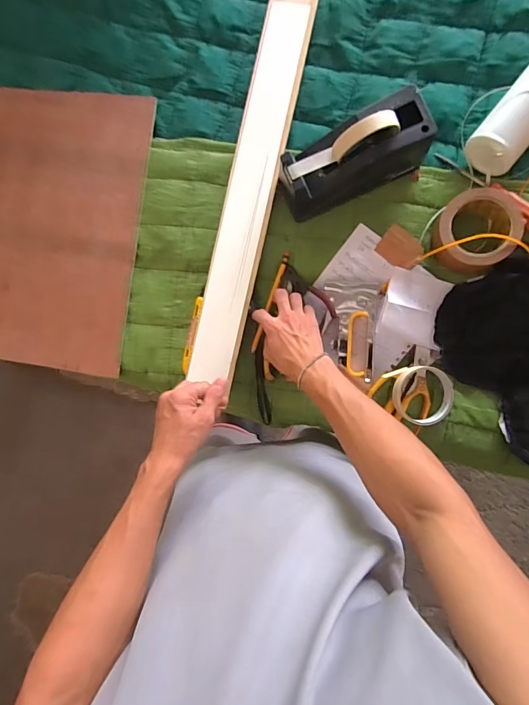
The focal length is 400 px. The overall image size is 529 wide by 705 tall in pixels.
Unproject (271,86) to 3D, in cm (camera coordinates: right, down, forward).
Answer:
(1.1, -40.2, 60.3)

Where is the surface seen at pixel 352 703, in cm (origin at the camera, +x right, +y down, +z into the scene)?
(4.6, 18.4, 20.4)

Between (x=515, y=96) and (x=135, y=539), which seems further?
(x=515, y=96)

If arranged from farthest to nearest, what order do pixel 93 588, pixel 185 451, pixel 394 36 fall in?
1. pixel 394 36
2. pixel 185 451
3. pixel 93 588

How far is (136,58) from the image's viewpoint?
0.67 m

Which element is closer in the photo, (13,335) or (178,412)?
(178,412)

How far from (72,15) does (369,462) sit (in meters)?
0.84

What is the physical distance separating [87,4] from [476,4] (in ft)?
2.00

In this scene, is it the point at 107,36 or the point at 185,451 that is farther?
the point at 107,36

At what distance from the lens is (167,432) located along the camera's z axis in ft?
1.47

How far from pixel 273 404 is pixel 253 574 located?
1.071ft

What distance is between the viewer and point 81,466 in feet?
6.23

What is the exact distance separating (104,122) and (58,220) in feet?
0.58

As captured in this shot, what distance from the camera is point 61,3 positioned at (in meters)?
0.68

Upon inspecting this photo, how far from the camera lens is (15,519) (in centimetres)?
182.1

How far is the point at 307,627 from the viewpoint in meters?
0.26

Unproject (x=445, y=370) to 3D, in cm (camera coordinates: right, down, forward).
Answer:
(26.7, 2.6, 57.6)

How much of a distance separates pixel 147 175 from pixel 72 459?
162.4cm

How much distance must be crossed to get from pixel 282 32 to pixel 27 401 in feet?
5.51

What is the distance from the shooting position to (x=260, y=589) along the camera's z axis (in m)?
0.29

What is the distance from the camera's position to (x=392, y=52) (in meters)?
0.59

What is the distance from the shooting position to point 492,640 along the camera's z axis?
23.5 cm

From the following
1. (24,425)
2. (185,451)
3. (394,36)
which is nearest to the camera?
(185,451)
